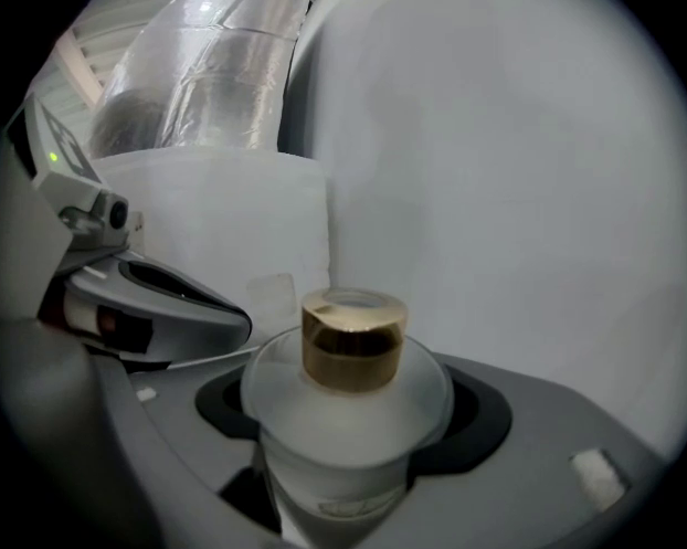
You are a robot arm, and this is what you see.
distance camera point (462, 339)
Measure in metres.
0.105 metres
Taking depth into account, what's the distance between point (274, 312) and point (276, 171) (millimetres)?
169 millimetres
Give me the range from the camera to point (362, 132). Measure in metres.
0.158 metres
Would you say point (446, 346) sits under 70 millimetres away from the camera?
No
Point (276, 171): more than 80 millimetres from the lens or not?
Yes
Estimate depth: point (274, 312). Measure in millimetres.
191 millimetres
